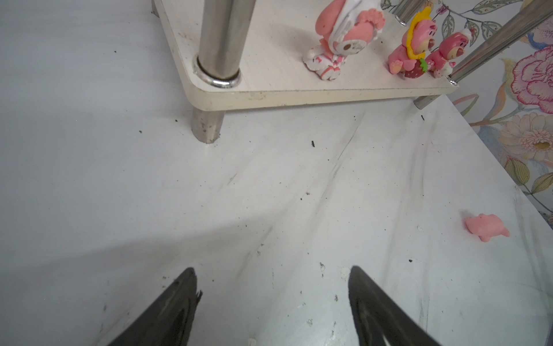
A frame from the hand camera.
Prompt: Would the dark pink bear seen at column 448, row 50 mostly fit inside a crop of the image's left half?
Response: no

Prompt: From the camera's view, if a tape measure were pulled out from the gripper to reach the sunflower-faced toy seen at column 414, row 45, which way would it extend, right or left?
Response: right

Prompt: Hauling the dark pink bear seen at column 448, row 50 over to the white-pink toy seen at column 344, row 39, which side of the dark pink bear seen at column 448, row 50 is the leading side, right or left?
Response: left

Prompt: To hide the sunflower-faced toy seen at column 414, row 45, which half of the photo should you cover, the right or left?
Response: right

